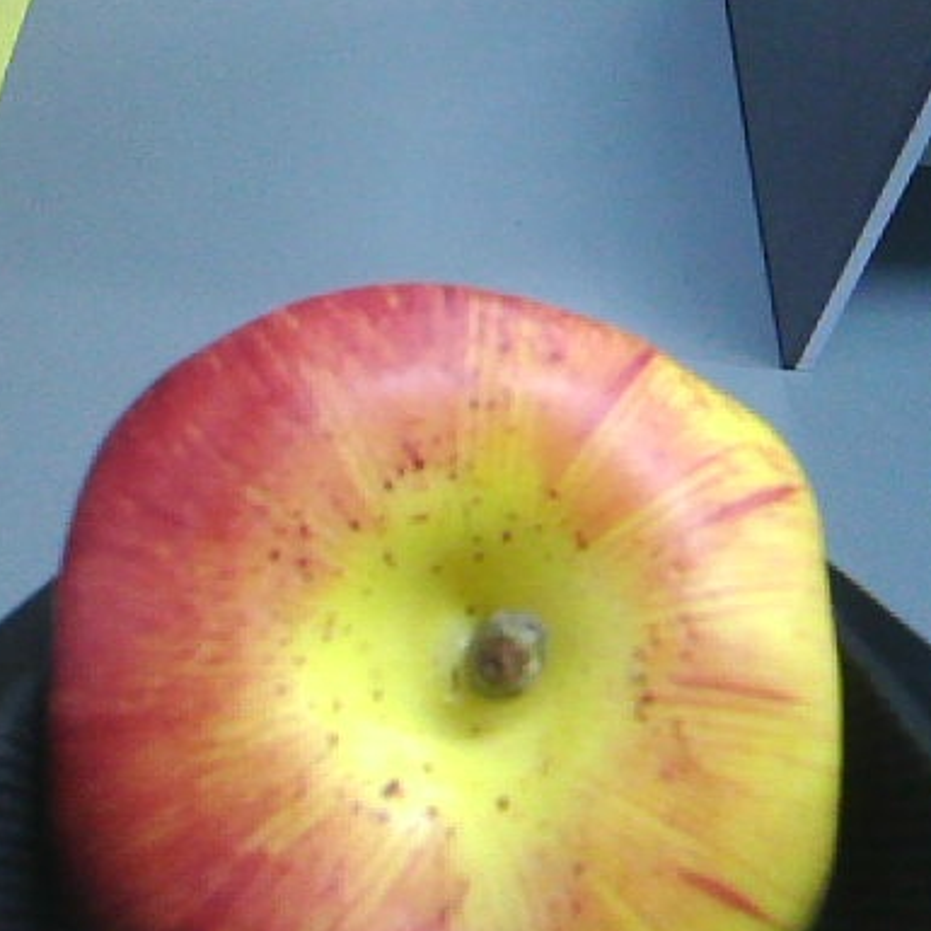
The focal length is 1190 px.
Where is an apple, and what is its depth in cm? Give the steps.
Location: (446, 627)
Opposite edges: (56, 617), (830, 617)
Apparent size = 830 − 56 = 774 px
Real size ≈ 6.3 cm
Depth = focal length × real size ÷ apparent size = 1190 × 6.3 ÷ 774 = 9.7 cm
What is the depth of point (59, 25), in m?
1.574
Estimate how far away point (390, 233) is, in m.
1.380
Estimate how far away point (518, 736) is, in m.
0.093
